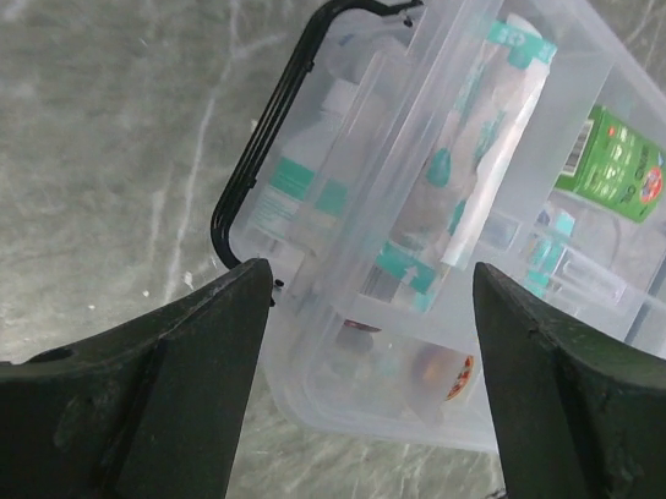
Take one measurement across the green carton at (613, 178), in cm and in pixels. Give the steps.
Real size ≈ 3.2 cm
Edges: (600, 205), (637, 131)
Apparent size = √((637 − 600)² + (205 − 131)²) = 83 px
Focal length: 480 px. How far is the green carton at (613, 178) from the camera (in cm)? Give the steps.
Distance from the camera = focal length × real size / apparent size = 480 × 3.2 / 83 = 18.5 cm
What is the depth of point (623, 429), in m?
0.055
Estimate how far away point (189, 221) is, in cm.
23.1
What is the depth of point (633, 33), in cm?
35.6
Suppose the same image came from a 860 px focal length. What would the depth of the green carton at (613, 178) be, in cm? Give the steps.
Distance from the camera = focal length × real size / apparent size = 860 × 3.2 / 83 = 33.2 cm
